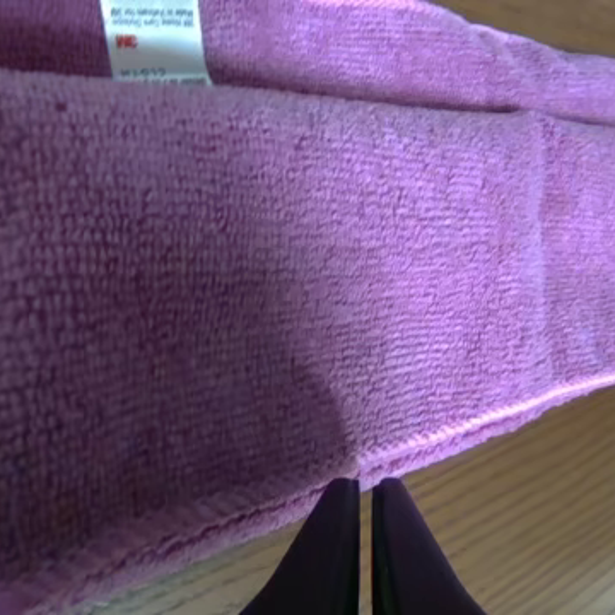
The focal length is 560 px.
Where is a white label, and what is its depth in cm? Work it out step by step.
Position in the image: (149, 26)
Edges: (108, 42), (200, 42)
Span in the image = 200 - 108 = 92 px
Real span ≈ 1.9 cm
Distance = focal length * real span / span in the image = 560 * 1.9 / 92 = 11.6 cm
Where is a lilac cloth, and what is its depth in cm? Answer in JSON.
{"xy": [366, 50], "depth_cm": 14.6}
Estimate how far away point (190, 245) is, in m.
0.09
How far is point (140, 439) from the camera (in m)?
0.09
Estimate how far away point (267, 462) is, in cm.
9.6
